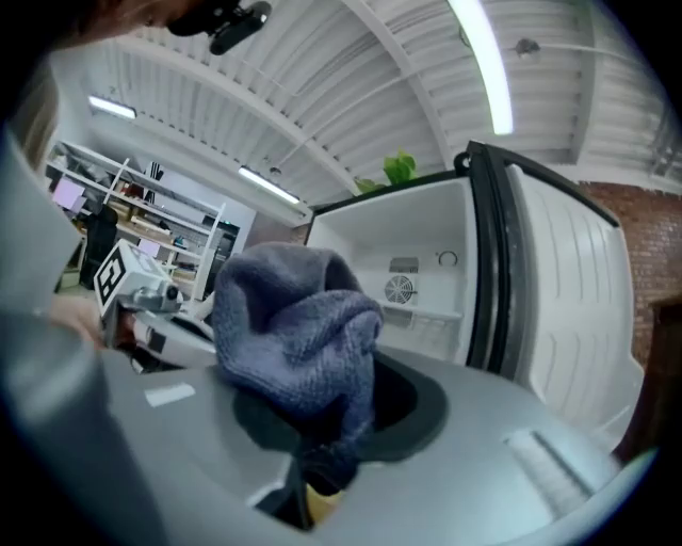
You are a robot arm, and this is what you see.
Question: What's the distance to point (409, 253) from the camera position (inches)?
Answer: About 17.4 inches

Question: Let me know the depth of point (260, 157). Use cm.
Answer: About 228.8 centimeters

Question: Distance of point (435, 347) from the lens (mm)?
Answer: About 324 millimeters

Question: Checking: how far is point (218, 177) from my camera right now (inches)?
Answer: About 98.4 inches

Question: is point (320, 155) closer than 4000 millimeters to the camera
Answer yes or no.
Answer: Yes

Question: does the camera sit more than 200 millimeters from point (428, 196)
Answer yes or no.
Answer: Yes

